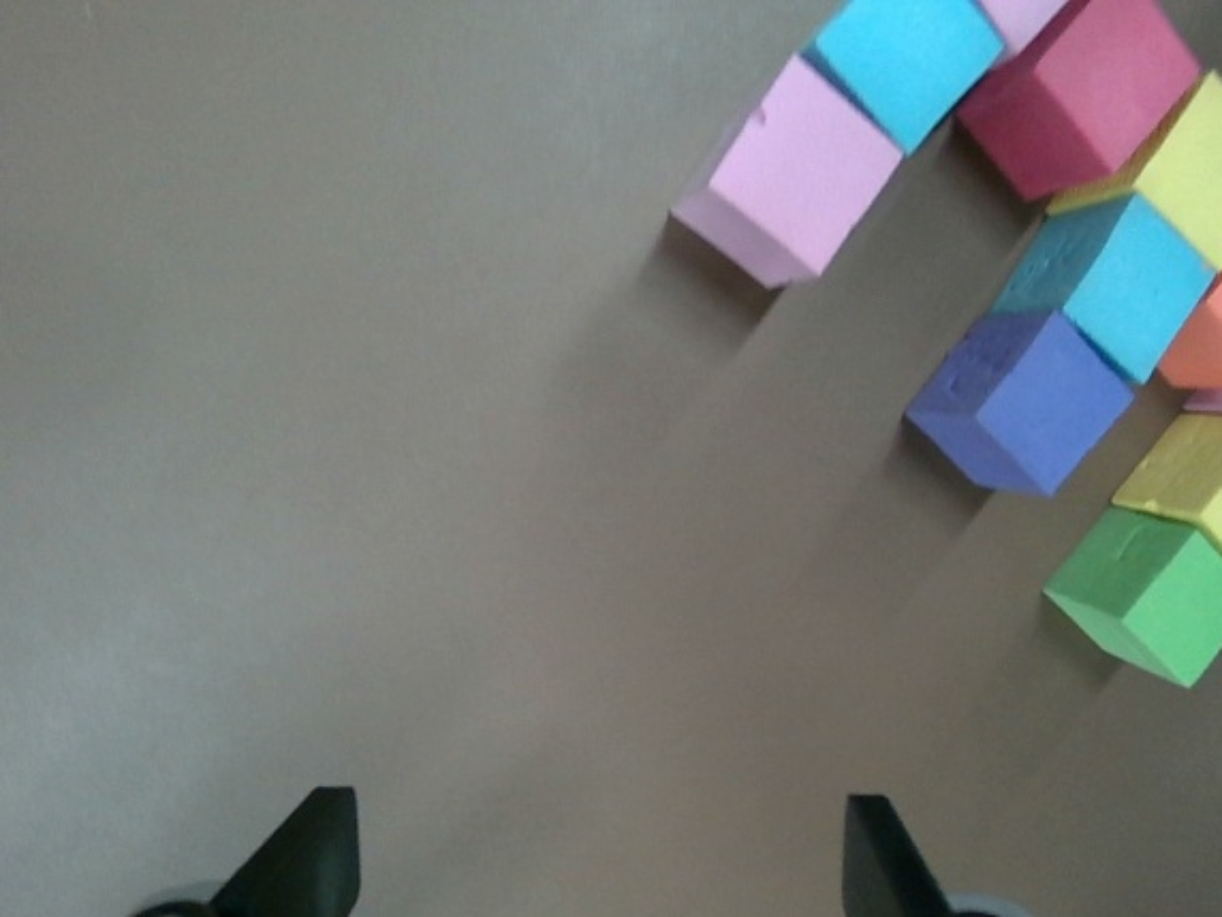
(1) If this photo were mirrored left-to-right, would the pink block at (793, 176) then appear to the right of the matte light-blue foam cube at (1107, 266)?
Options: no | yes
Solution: yes
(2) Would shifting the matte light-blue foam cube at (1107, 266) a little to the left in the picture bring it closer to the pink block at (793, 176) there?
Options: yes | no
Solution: yes
